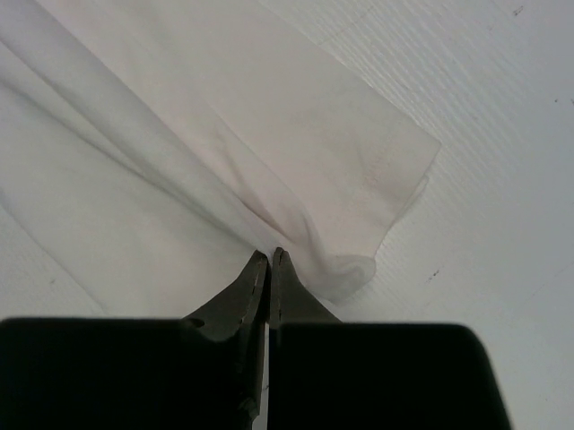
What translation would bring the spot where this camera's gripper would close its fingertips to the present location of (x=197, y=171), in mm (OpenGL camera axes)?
(-41, 42, -37)

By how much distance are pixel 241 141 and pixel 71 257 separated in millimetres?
123

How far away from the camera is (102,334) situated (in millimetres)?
33

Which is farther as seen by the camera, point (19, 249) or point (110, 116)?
point (19, 249)

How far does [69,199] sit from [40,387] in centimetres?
21.2

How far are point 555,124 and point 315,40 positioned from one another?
0.486 feet

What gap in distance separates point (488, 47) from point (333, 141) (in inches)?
4.24

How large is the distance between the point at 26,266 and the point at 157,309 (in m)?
0.085

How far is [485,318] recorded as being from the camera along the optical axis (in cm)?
19.7

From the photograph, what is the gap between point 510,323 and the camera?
196 mm

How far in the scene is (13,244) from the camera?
0.687ft

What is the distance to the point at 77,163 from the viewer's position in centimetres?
20.9

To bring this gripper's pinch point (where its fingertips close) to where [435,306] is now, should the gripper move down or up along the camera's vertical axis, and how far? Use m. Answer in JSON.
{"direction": "down", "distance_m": 0.032}

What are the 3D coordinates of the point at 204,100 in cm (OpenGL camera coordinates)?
(-4.8, 7.0, -20.6)

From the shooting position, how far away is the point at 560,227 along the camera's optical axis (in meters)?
0.198

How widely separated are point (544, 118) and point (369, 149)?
10.4 cm

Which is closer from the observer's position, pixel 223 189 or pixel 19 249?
pixel 223 189

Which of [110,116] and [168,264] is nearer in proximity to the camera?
[110,116]

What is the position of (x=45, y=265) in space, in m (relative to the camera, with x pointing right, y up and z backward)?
(-0.145, -0.027, -0.208)

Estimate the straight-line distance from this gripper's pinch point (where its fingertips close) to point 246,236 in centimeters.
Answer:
4.1

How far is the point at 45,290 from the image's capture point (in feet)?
0.680

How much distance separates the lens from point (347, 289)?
0.194 m

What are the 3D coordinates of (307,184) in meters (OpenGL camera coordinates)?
(0.011, 0.020, -0.202)

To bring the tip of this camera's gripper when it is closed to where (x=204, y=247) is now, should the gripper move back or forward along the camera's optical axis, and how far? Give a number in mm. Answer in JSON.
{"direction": "forward", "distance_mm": 55}

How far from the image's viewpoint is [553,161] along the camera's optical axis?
20.0 cm
